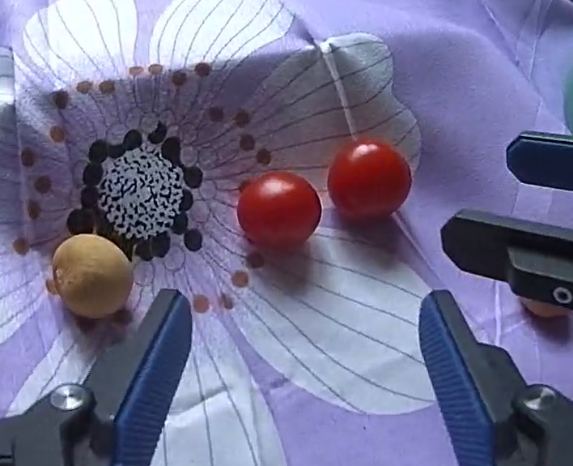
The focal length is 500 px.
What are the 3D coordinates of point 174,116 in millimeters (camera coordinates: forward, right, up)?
(181, -43, 43)

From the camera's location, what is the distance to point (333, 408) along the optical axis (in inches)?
6.25

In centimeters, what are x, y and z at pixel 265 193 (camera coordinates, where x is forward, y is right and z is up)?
(17.3, -0.7, 1.4)

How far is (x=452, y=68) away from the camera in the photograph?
21.6 cm

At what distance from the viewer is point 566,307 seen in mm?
101

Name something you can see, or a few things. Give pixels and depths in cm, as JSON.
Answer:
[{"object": "tan fruit", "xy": [92, 274], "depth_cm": 14.7}]

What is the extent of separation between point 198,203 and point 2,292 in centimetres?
7.9

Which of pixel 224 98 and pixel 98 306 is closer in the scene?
pixel 98 306

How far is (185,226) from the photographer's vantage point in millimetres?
178

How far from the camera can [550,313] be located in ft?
0.587

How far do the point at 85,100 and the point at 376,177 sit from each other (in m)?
0.112

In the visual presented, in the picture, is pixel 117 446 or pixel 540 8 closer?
pixel 117 446

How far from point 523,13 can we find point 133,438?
339 mm

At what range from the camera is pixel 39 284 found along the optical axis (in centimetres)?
15.7

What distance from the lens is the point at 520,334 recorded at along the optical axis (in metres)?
0.179

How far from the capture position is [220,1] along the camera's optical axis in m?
0.217

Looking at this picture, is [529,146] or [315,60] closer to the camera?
[529,146]

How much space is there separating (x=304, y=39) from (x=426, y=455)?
0.170m
